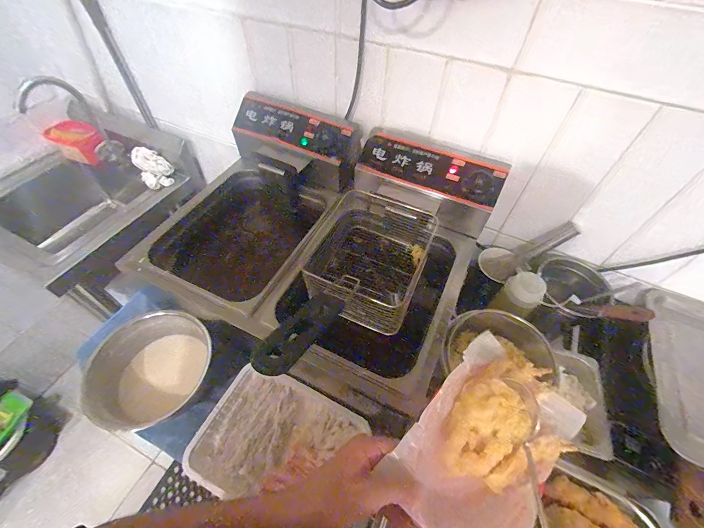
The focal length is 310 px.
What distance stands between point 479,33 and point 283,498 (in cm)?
79.6

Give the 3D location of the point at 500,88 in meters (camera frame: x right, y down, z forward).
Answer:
(0.245, -0.288, 0.516)

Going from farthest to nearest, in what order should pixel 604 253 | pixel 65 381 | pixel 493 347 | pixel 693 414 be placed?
pixel 65 381
pixel 604 253
pixel 693 414
pixel 493 347

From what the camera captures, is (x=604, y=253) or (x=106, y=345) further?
(x=604, y=253)

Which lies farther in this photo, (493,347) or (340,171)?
(340,171)

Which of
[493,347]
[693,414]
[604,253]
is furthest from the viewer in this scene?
[604,253]

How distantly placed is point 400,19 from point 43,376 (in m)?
1.559

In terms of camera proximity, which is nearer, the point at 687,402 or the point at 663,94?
the point at 663,94

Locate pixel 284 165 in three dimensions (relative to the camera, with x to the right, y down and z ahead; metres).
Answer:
(-0.141, -0.205, 0.657)

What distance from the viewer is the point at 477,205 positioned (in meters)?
0.585

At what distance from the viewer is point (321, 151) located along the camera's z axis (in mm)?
659

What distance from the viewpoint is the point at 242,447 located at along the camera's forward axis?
0.525 metres

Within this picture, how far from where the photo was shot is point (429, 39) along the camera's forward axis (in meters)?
0.531

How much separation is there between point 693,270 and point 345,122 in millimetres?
699

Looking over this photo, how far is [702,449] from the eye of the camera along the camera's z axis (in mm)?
473

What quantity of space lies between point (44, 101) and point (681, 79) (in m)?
1.445

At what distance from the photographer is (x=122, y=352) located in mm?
574

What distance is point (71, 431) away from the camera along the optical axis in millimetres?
1192

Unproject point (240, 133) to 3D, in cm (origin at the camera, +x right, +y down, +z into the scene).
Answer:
(-25.1, -29.3, 70.6)

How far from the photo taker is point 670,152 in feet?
1.544

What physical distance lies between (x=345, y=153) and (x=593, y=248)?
53.2 cm

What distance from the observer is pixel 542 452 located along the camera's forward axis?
0.345 meters

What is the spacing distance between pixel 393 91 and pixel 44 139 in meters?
0.955
